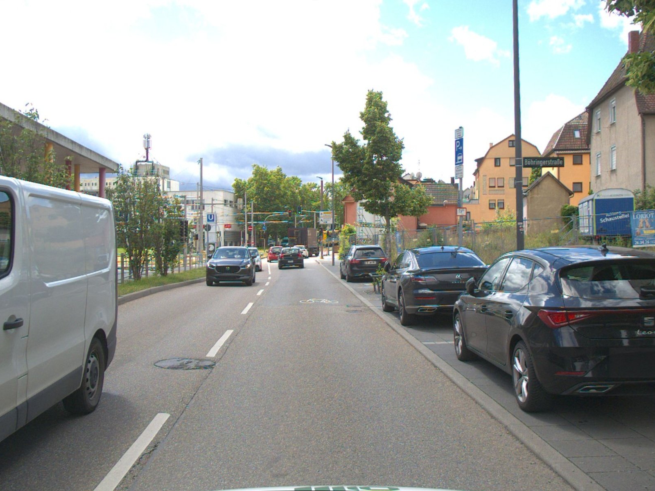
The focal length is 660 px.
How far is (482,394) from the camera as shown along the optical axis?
272 inches

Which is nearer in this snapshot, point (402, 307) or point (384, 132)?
point (402, 307)

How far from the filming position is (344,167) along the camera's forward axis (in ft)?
67.8

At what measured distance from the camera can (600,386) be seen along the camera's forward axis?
17.9 ft

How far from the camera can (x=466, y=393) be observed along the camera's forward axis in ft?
23.2

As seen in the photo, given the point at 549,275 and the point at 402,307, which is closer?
the point at 549,275

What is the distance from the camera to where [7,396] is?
3.96m

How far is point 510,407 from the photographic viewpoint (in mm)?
6335

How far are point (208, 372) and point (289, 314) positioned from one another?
6.70 meters

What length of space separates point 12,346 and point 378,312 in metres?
11.5

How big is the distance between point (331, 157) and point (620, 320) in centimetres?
1532

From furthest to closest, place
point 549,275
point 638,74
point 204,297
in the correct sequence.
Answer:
point 204,297 > point 549,275 > point 638,74

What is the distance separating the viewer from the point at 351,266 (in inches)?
1047

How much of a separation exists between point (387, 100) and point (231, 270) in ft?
30.2

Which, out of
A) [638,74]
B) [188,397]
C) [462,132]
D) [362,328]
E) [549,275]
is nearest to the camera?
[638,74]

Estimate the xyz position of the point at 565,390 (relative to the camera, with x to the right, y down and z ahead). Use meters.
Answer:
(1.98, 1.15, 5.56)

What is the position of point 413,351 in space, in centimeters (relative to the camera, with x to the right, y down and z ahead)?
(127, 148, 974)

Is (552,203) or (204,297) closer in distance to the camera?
(204,297)

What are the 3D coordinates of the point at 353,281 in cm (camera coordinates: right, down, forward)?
(108, 139, 2708)

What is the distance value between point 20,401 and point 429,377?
4945 millimetres

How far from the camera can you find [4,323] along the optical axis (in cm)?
398

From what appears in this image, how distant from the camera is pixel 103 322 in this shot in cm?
609

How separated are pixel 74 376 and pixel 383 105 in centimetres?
1652
